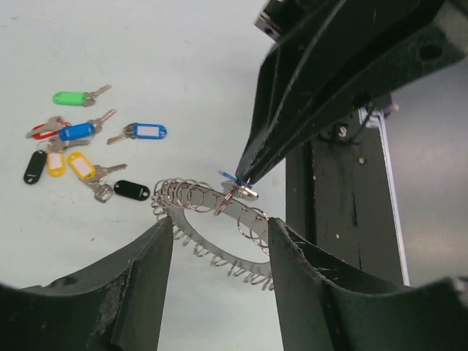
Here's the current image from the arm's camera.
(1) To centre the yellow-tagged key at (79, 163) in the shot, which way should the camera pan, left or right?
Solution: Left
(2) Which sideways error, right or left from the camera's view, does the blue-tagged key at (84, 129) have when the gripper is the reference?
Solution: Left
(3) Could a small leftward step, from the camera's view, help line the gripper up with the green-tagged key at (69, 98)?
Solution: Yes
